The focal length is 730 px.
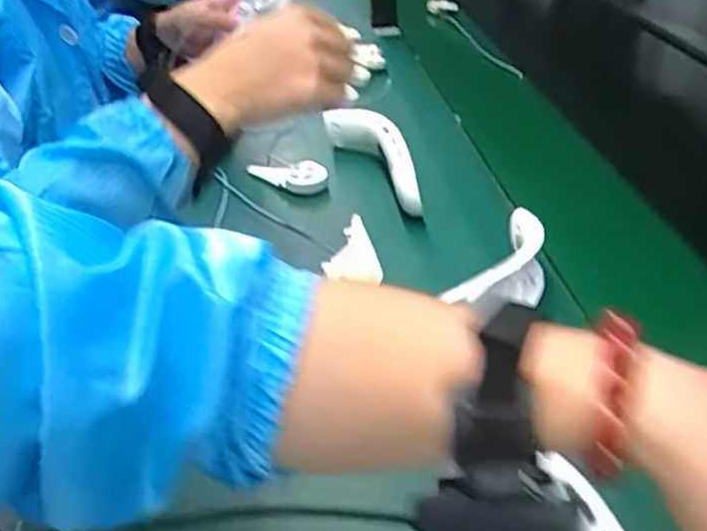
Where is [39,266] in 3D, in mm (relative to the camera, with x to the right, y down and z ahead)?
(-116, 0, 271)

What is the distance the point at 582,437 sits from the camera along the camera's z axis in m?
0.28

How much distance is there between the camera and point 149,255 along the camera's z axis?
30.5 cm

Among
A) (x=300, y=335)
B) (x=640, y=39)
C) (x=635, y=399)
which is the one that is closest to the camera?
(x=635, y=399)

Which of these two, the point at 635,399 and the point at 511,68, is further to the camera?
the point at 511,68

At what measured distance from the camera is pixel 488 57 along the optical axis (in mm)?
1072

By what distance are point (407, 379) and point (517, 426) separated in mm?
47

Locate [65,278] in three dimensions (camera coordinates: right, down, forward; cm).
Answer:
(-10.6, 0.5, 27.0)

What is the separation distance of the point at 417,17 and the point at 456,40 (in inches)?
7.34

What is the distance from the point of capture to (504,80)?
1.03m

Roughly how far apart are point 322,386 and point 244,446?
0.141ft

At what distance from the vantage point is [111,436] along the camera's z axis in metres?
0.27

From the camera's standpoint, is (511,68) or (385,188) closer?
(385,188)

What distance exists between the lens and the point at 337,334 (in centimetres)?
30.2

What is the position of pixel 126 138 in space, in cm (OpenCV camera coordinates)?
(-15.2, -8.5, 49.0)

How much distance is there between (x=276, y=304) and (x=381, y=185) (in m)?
0.47

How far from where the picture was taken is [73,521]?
11.73 inches

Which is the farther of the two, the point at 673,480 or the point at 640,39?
the point at 640,39

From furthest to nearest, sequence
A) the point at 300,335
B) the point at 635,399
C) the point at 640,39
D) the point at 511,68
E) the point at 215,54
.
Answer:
1. the point at 640,39
2. the point at 511,68
3. the point at 215,54
4. the point at 300,335
5. the point at 635,399

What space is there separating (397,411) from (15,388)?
0.14 metres

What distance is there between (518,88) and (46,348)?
2.806ft

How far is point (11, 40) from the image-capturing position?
58.2 centimetres

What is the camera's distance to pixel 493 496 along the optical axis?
1.016 feet
